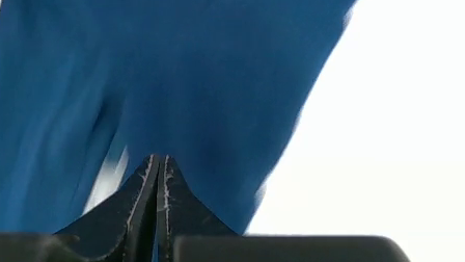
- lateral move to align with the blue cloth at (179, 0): right by 7 millimeters
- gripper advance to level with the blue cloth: 117 millimeters
